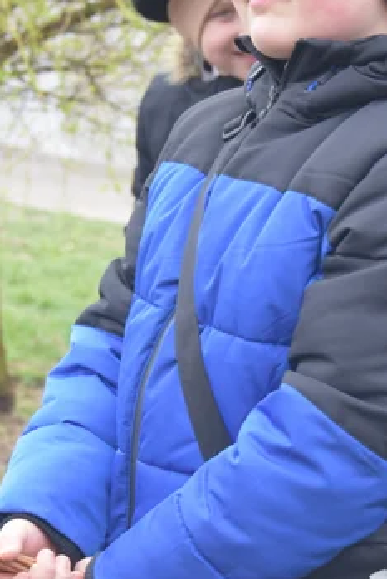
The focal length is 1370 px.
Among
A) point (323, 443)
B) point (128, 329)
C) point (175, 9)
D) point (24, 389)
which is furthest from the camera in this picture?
point (24, 389)

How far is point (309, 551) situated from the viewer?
1.39 m

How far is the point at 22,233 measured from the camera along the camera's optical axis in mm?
10593

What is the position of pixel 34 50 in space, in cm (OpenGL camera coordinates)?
(-55, 82, -471)

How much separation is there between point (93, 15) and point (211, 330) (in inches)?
134

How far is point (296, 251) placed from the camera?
4.89 feet

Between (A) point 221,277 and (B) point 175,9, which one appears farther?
(B) point 175,9

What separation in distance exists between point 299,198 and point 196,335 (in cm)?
20

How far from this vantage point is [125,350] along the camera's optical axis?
1.72 meters

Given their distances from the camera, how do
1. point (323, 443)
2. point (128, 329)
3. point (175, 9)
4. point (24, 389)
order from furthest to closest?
1. point (24, 389)
2. point (175, 9)
3. point (128, 329)
4. point (323, 443)

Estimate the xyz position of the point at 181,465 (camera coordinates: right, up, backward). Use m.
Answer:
(-0.01, -0.20, -1.56)

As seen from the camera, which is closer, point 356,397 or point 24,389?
point 356,397

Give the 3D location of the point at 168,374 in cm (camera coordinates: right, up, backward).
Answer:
(-3, -10, -157)

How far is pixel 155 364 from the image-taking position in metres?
1.60

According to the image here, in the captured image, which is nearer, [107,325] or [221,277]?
[221,277]

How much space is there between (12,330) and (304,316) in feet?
18.6

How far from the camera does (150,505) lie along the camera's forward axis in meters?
1.59

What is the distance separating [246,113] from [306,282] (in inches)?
12.3

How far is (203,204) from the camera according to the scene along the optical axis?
1.64 meters

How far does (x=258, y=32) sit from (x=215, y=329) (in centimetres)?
35

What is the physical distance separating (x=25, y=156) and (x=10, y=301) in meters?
2.91

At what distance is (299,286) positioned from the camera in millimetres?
1489

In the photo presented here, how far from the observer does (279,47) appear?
1590 millimetres
